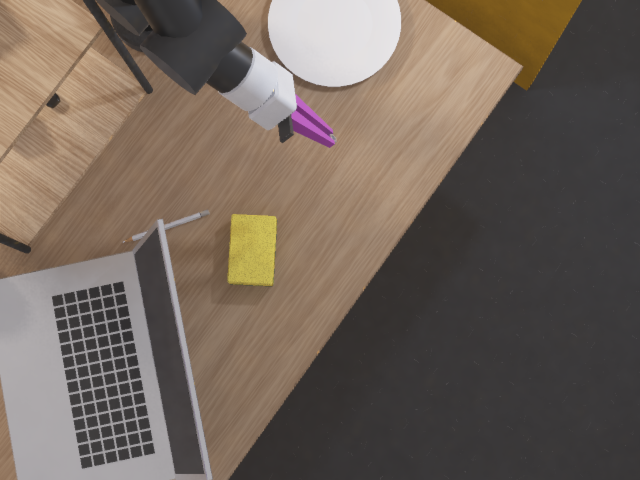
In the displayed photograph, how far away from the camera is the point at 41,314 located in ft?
5.38

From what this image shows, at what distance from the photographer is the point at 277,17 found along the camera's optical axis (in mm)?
1693

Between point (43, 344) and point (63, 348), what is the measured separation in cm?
3.2

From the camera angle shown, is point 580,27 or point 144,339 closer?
point 144,339

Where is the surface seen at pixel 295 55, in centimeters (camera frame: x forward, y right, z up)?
(168.5, -3.8, 28.8)

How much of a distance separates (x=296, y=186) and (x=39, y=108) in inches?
17.43

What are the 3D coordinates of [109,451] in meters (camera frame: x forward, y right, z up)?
(1.609, -0.314, -0.315)

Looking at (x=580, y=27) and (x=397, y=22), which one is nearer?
(x=397, y=22)

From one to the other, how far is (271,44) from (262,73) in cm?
33.3

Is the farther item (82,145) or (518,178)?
(518,178)

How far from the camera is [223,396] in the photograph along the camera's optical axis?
1.63 metres

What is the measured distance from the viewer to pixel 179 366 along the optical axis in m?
1.45

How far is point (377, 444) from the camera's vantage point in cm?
222.2

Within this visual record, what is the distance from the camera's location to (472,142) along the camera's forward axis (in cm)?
230.3

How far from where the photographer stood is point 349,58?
1.69 meters

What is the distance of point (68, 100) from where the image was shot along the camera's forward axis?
168.4 cm

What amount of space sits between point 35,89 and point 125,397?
49.7cm
